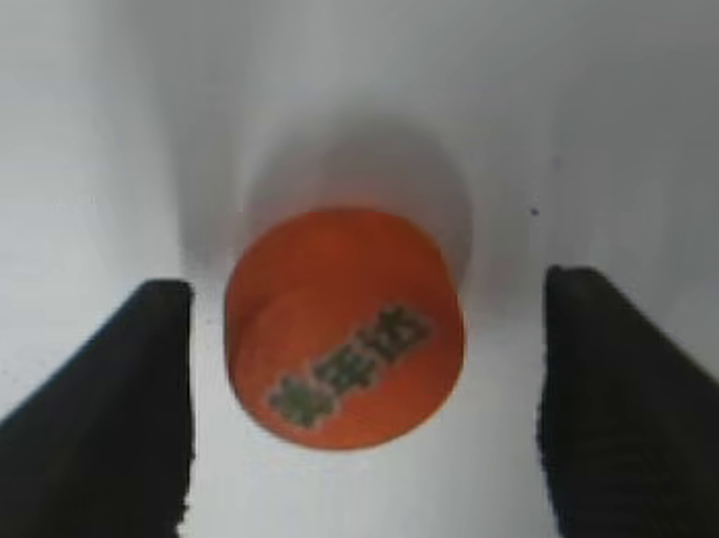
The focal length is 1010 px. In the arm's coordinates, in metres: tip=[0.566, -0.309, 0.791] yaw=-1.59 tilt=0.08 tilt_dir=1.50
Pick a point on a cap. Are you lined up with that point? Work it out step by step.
Cap: pixel (345, 353)
Spot straight below the gripper: (370, 353)
Error right in the image: about -0.003 m
Error up in the image: about 0.005 m
Image right, in the arm's axes = (cos(yaw), sin(yaw)) = (cos(-1.59), sin(-1.59)) = (-0.019, -1.000)
Image up, in the arm's axes = (-sin(yaw), cos(yaw)) = (1.000, -0.019)
Move = error right * image right + error up * image up = -0.003 * (-0.019, -1.000) + 0.005 * (1.000, -0.019) = (0.005, 0.003) m
New position = tip + move = (0.566, -0.309) + (0.005, 0.003) = (0.571, -0.306) m
Length of the move = sqrt(0.005^2 + 0.003^2) = 0.006 m
Lined up (within 0.02 m)? 0.006 < 0.02, so yes
